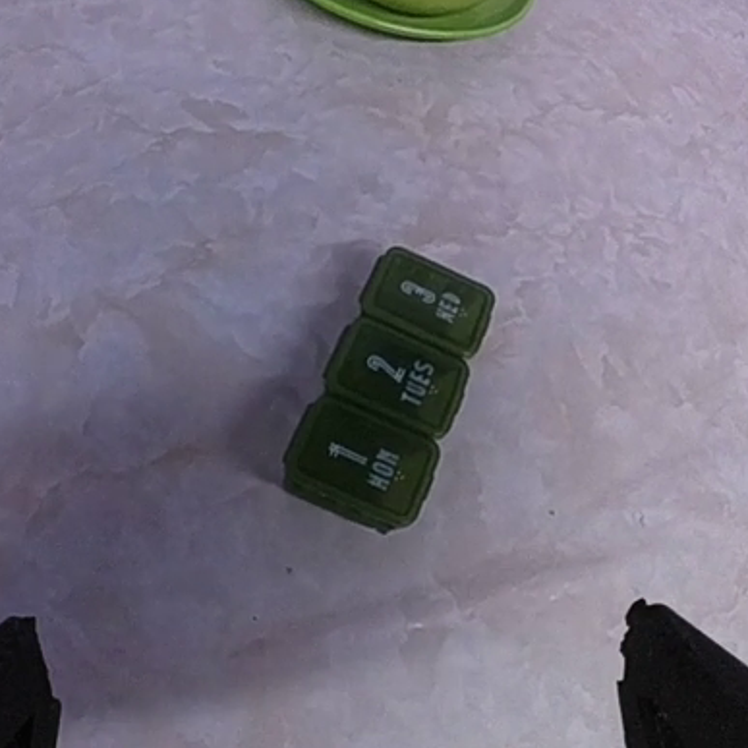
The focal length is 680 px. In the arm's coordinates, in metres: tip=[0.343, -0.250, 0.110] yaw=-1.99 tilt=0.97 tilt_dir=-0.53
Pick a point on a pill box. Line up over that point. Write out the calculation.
Pill box: at (389, 387)
Where the gripper would land: (277, 662)
Error right in the picture: about 0.030 m
Error up in the picture: about 0.079 m
Picture right, in the arm's axes = (cos(yaw), sin(yaw)) = (cos(-1.99), sin(-1.99)) = (-0.407, -0.913)
Picture up, in the arm's axes = (-sin(yaw), cos(yaw)) = (0.913, -0.407)
Move = error right * picture right + error up * picture up = 0.030 * (-0.407, -0.913) + 0.079 * (0.913, -0.407) = (0.060, -0.060) m
Goal = tip + move = (0.343, -0.250) + (0.060, -0.060) = (0.403, -0.310) m
Length of the move = sqrt(0.060^2 + (-0.060)^2) = 0.085 m
Lined up to begin with (within 0.02 m)? 0.085 >= 0.02, so no
